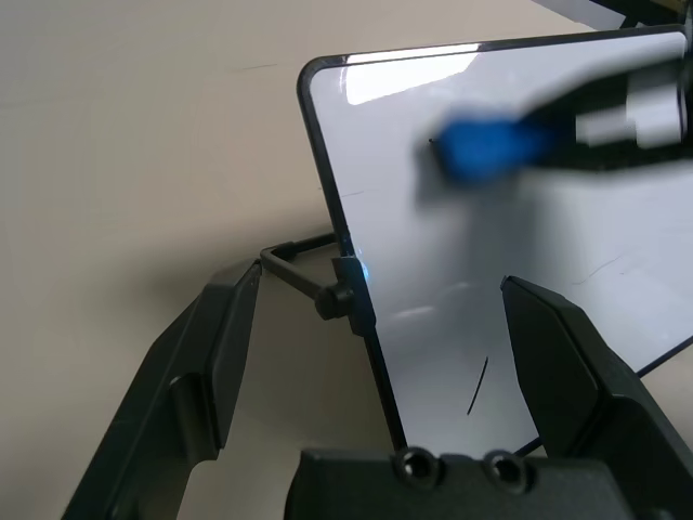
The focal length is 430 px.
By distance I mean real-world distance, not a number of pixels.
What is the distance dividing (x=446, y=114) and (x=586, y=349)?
124 millimetres

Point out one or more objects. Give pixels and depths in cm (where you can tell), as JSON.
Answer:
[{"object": "short dark pen stroke", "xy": [478, 387]}, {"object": "eraser", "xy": [481, 146], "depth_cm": 19.0}]

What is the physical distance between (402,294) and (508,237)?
0.07m

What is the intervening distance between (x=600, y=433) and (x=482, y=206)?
126 mm

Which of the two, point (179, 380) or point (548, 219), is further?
point (548, 219)

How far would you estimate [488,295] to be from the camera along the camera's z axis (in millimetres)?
199

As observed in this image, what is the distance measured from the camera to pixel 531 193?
208 mm

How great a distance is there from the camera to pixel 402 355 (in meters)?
0.17

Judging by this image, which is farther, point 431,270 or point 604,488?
point 431,270

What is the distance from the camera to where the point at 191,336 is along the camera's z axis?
0.282 feet

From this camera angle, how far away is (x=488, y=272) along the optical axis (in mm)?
198

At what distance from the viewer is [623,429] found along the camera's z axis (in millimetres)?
79

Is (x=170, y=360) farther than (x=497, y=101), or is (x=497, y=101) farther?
(x=497, y=101)

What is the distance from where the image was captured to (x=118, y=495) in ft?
0.19

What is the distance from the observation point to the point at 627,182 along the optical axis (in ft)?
0.80

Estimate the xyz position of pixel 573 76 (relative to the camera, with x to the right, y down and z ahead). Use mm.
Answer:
(115, -94, 215)

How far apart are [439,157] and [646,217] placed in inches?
6.27

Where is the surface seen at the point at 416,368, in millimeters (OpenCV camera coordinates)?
(29, 44, 178)
